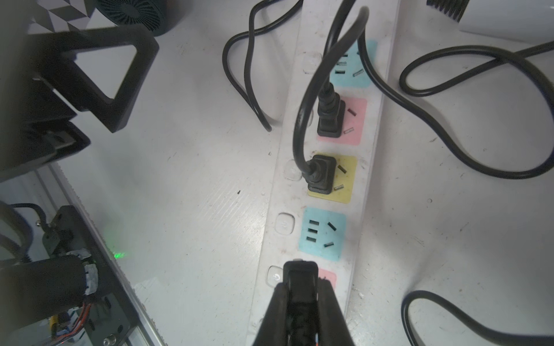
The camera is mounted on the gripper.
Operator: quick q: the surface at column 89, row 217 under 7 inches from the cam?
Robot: nope
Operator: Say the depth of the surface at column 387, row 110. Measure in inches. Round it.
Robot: 7
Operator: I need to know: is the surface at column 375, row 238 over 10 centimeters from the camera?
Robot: yep
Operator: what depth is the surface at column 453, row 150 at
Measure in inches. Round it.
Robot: 6
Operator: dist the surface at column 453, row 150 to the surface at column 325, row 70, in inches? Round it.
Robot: 5
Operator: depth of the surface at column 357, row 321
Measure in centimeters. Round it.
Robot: 17
